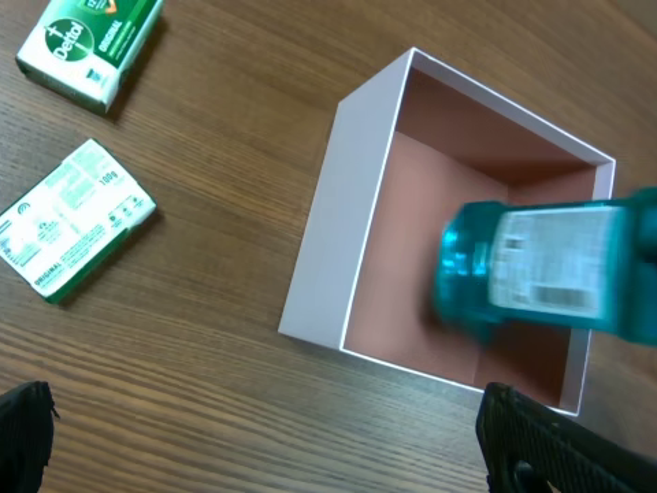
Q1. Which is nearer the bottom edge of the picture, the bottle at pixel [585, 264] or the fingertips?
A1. The fingertips are nearer the bottom of the picture than the bottle at pixel [585, 264].

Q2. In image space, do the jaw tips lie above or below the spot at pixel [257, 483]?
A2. In the photo, the jaw tips are above the spot at pixel [257, 483].

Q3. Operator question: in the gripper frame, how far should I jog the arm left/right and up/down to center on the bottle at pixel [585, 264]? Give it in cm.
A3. The gripper should go 15.7 centimetres right and 3.1 centimetres down.

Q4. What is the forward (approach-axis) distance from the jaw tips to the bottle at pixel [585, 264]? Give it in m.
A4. 0.120 metres along the approach axis.

